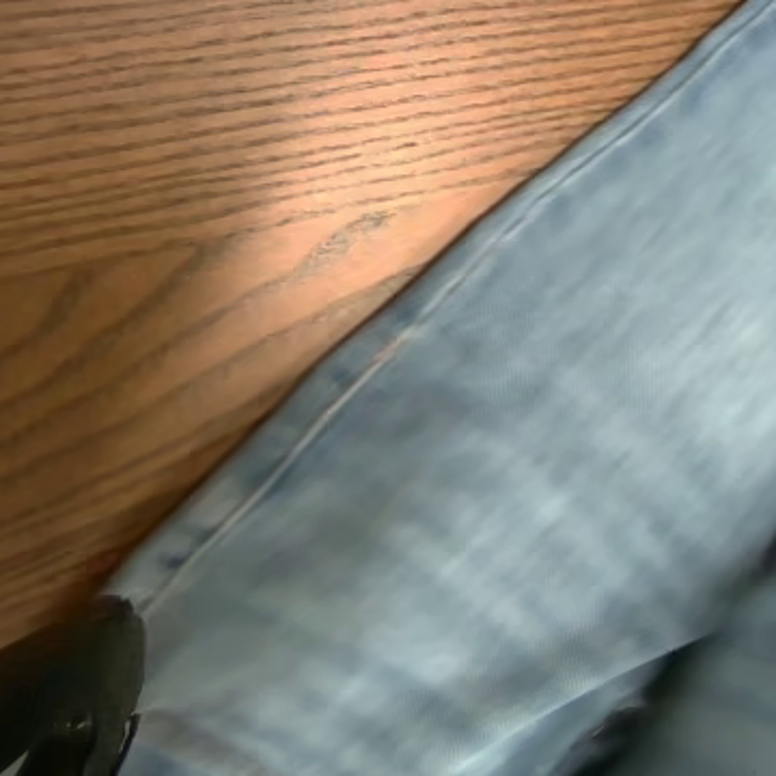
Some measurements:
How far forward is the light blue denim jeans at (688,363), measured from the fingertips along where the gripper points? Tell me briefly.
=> Approx. 16.3 cm.
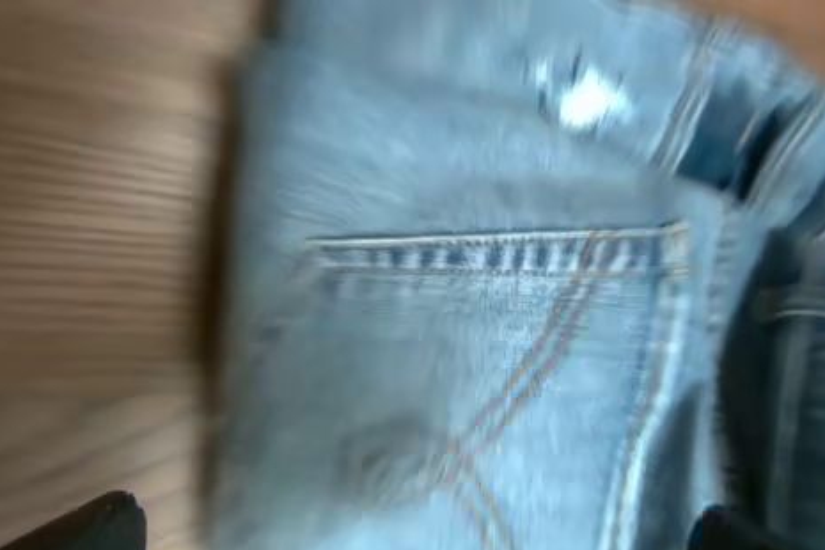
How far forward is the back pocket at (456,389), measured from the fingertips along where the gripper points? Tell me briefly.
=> Approx. 13.1 cm.
